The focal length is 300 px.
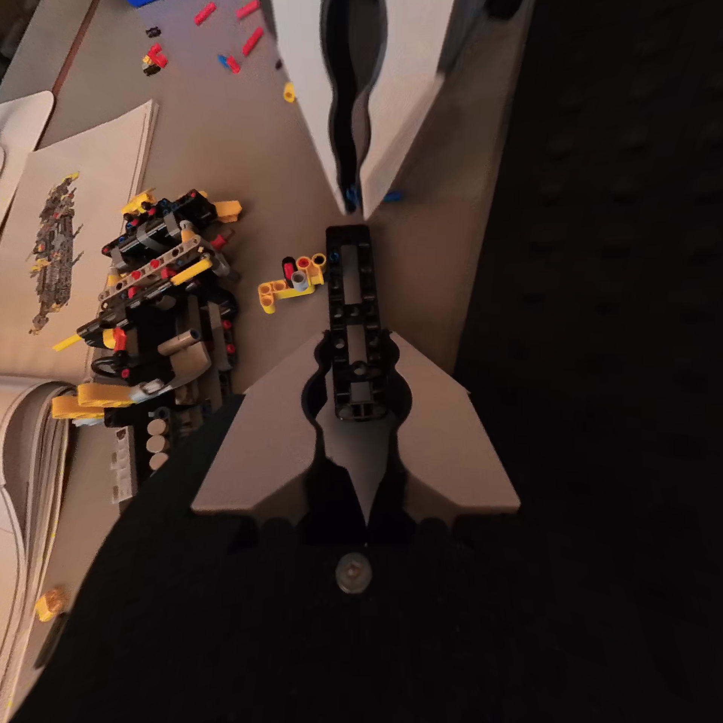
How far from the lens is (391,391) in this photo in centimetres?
11.4

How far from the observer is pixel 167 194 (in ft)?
0.794

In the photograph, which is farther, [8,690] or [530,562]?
[8,690]

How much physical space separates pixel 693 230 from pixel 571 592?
0.421 ft

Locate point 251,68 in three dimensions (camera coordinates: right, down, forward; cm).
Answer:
(-8.8, -23.3, 24.1)

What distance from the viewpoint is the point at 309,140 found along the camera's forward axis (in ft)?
0.668

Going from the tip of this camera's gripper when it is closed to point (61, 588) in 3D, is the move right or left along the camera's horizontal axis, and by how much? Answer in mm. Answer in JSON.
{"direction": "left", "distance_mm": 189}

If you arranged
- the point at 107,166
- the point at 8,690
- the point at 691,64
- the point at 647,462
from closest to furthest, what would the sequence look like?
the point at 647,462, the point at 691,64, the point at 8,690, the point at 107,166

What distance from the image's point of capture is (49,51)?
0.385m

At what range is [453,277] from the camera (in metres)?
0.151

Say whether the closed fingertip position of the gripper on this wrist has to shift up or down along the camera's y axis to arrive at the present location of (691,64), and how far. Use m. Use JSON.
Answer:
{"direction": "up", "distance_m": 0.100}

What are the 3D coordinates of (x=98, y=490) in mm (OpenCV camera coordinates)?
(-172, 85, 198)

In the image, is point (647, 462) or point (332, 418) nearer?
point (647, 462)

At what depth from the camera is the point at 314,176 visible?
19.6cm

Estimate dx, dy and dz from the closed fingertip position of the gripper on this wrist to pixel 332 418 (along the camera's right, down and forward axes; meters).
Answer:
(-0.015, 0.044, 0.004)

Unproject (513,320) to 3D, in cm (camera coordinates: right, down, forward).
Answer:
(6.0, -1.6, 12.0)

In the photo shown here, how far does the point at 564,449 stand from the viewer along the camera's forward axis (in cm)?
10.4

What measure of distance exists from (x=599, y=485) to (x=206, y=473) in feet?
0.386

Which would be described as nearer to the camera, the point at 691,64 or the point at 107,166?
the point at 691,64

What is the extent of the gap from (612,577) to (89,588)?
0.090 m

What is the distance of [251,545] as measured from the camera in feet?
0.205

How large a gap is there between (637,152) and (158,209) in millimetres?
258

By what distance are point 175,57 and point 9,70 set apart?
0.359 metres

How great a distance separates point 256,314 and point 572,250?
0.163 meters

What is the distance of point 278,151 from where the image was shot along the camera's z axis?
0.693 ft

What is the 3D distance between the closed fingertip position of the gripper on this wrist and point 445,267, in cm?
5.4

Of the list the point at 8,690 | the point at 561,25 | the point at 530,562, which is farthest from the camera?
the point at 8,690
